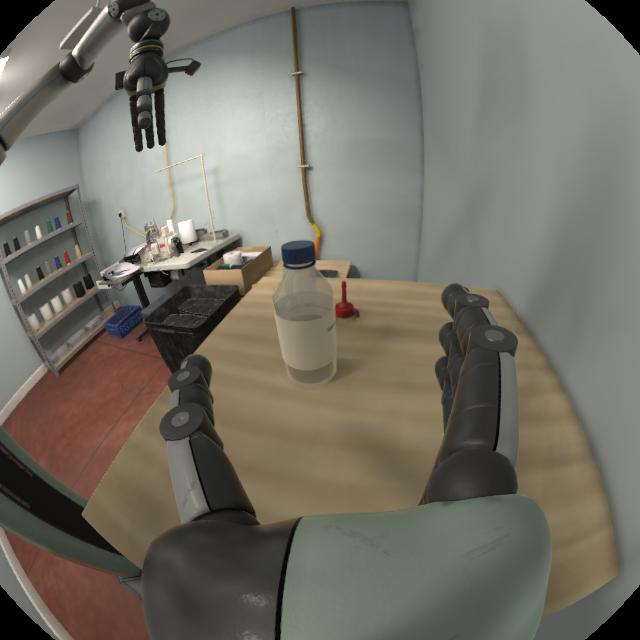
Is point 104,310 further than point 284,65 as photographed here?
Yes

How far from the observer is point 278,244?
71.54 inches

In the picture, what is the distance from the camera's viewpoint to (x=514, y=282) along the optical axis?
425 mm

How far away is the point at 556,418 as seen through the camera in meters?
0.204

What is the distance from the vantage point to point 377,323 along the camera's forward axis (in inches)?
16.45

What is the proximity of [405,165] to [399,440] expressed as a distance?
5.320 feet

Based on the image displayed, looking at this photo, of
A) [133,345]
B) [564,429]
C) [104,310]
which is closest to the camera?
[564,429]

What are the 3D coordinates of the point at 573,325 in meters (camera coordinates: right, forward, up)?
(0.376, 0.235, -0.008)

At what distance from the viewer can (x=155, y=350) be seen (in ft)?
6.044

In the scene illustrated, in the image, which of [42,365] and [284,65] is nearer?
[284,65]

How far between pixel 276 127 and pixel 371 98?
2.158 ft

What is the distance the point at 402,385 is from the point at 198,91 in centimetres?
229.0

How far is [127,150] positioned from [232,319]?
2.568 meters

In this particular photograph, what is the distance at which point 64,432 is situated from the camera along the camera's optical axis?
1.017 metres

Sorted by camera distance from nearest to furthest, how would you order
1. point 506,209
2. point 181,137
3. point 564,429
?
point 564,429 < point 506,209 < point 181,137

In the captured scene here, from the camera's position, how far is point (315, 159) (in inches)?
55.86

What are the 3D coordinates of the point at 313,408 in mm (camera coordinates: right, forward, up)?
(-8, 280, -103)

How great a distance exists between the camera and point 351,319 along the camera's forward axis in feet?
1.422

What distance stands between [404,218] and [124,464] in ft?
5.784

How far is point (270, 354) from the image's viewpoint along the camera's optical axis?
1.205 ft

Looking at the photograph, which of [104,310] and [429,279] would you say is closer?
[429,279]

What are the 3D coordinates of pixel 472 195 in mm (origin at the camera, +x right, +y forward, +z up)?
(485, 625, 396)

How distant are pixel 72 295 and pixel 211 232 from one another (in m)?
2.140
